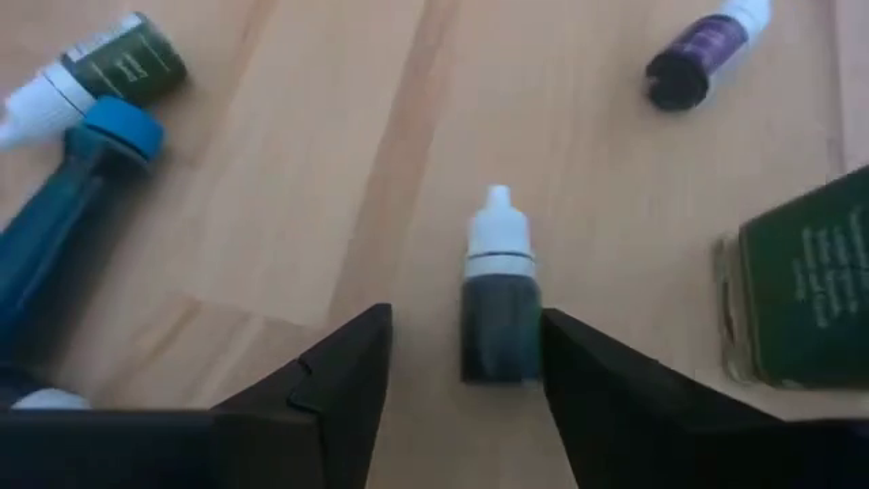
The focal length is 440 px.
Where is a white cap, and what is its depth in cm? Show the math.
Location: (500, 237)
Endpoints: (470, 230), (528, 230)
Apparent size = 528 − 470 = 58 px
Physical size ≈ 1.4 cm
Distance from the camera = focal length × physical size ÷ apparent size = 440 × 1.4 ÷ 58 = 10.6 cm
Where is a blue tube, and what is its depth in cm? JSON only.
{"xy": [68, 224], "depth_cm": 10.1}
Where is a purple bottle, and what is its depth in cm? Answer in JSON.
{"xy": [699, 56], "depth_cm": 11.9}
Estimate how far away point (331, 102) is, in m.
0.13
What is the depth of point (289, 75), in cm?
13.2
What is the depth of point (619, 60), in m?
0.14
